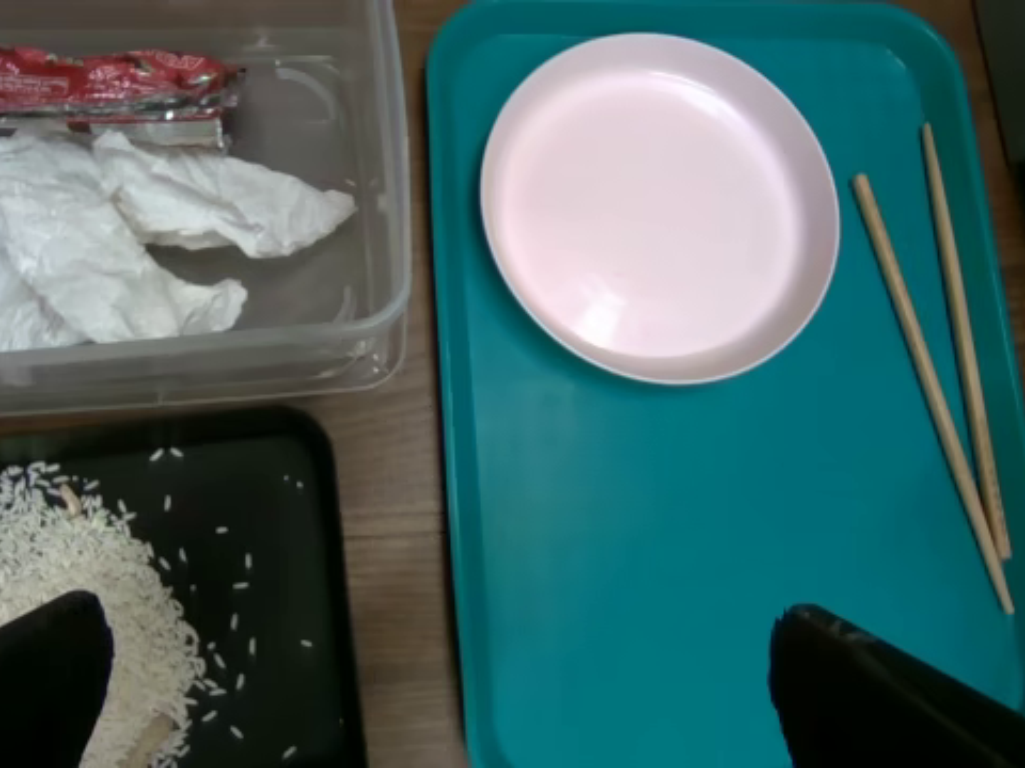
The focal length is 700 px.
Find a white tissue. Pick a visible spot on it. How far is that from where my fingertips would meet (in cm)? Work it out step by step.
Where the fingertips would meet: pixel (436, 631), depth ≈ 9.5 cm
White tissue: pixel (201, 201), depth ≈ 29.8 cm
Forward = object depth − fingertip depth = 29.8 − 9.5 = 20.3 cm
Right of the fingertips ≈ -10.3 cm
Down from the fingertips ≈ -11.3 cm
Straight-line distance = √(forward² + right² + down²) = √(20.3² + (-10.3)² + (-11.3)²) = 25.4 cm
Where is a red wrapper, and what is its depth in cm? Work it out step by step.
Location: (139, 86)
Edges: (80, 119), (84, 57)
Span in pixels = √((84 − 80)² + (119 − 57)²) = 62 px
Actual span ≈ 2.8 cm
Depth = focal length × actual span / span in pixels = 700 × 2.8 / 62 = 31.6 cm
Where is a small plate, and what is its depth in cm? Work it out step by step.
Location: (663, 212)
Edges: (529, 77), (791, 339)
Span in pixels = √((791 − 529)² + (339 − 77)²) = 371 px
Actual span ≈ 18.9 cm
Depth = focal length × actual span / span in pixels = 700 × 18.9 / 371 = 35.7 cm
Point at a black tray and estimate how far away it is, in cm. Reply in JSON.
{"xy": [250, 483], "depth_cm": 32.3}
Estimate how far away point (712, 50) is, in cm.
36.5
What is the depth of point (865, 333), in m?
0.371
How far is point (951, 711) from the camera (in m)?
0.065
